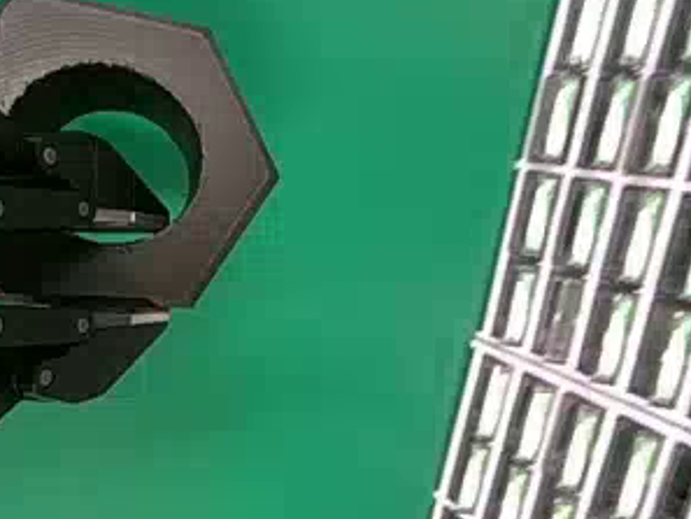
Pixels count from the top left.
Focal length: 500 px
Please tell me whether the surface at column 403, row 254 or the surface at column 112, row 503 is farther from the camera.
surface at column 403, row 254
In this picture, how far from the camera is the surface at column 582, row 154 (centimetres)?
40.0
How much extra depth does the surface at column 554, row 243 have over the surface at column 138, row 385 (centimetres)?
13.2
What distance separates the surface at column 275, row 261 from the camera (centimetres)?
31.4
Not the pixel distance, the real one: how far is the surface at column 138, row 385 from the surface at column 338, row 80 (centimetres)?
21.3
i need the depth for the surface at column 338, row 80
Use centimetres.
31.2
